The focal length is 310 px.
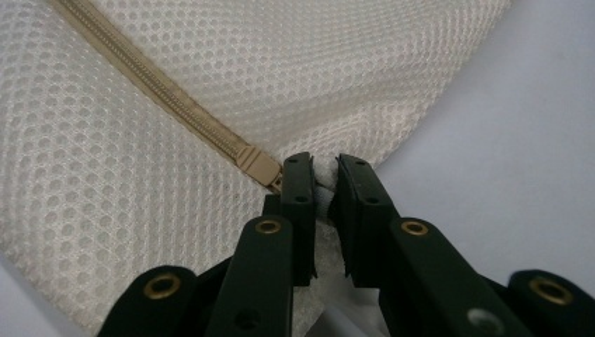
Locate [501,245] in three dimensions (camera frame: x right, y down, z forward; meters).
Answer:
(0.080, 0.030, 0.118)

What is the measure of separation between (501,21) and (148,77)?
0.189 m

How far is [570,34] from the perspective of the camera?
0.170m

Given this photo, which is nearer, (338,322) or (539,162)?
(338,322)

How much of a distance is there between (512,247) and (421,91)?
0.073 m

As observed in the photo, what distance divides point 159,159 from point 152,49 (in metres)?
0.046

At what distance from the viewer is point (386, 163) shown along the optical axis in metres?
0.116

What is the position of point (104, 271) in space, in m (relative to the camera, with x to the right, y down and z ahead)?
(-0.060, 0.032, 0.094)

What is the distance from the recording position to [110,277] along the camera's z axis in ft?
0.308

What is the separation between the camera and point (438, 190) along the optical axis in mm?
126

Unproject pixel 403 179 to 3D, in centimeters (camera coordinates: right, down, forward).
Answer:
(4.3, 0.4, 12.4)

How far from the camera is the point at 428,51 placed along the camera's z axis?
13.8cm

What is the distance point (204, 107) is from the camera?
125 millimetres

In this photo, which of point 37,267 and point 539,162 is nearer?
point 37,267

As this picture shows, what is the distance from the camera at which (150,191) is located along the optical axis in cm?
10.7

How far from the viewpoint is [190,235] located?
4.06 inches

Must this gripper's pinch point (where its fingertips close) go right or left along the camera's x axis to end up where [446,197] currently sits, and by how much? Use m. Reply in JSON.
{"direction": "right", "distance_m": 0.053}

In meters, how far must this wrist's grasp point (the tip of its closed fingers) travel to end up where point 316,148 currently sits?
0.014

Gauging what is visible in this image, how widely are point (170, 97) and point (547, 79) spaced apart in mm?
184

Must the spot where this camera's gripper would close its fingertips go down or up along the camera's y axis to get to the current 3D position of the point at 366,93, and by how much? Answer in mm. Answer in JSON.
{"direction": "up", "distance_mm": 38}

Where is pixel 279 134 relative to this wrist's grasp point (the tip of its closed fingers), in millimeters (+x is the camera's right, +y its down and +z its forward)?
(-16, -20, 10)

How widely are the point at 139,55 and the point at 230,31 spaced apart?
3.8 centimetres

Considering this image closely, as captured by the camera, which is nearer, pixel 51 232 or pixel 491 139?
pixel 51 232

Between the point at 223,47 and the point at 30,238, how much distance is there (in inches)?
3.64

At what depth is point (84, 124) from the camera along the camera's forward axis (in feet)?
0.367
